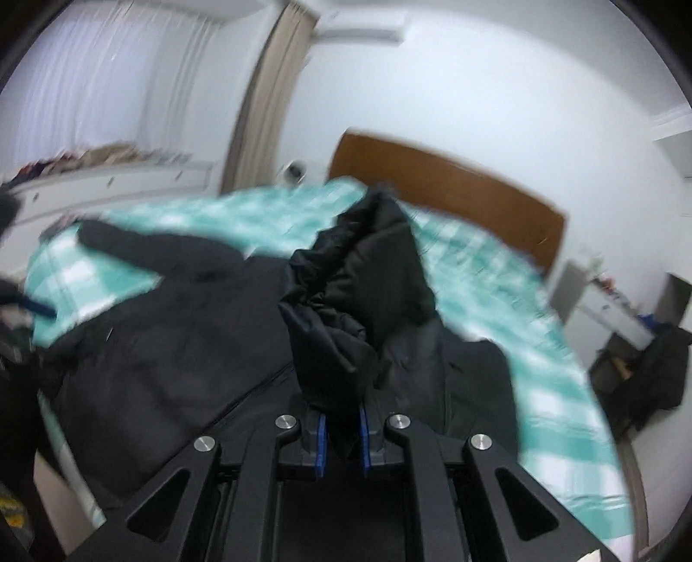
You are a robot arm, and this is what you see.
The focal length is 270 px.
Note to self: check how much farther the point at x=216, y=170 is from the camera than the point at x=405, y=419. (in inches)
73.9 inches
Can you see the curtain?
yes
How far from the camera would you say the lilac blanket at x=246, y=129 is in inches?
not found
